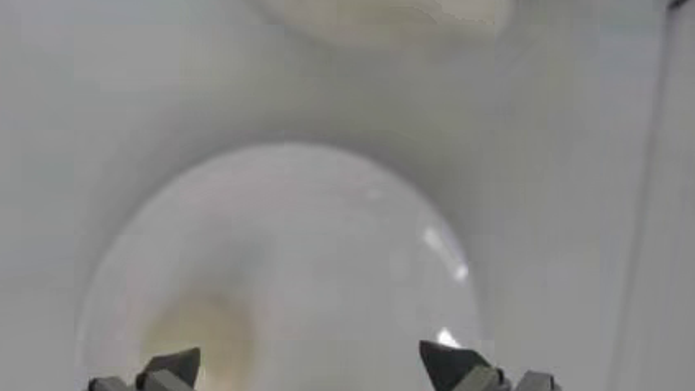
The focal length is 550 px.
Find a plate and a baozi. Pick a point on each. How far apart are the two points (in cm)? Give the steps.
Plate: pixel (301, 230), depth ≈ 41.5 cm
Baozi: pixel (194, 331), depth ≈ 40.2 cm
Gap in the image plane ≈ 10.8 cm
Depth gap = 41.5 − 40.2 = 1.3 cm
Straight-line distance = √(gap in the image plane² + depth gap²) = √(10.8² + 1.3²) = 10.9 cm
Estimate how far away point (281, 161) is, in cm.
39.0
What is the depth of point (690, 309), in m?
0.505
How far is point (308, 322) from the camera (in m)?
0.422
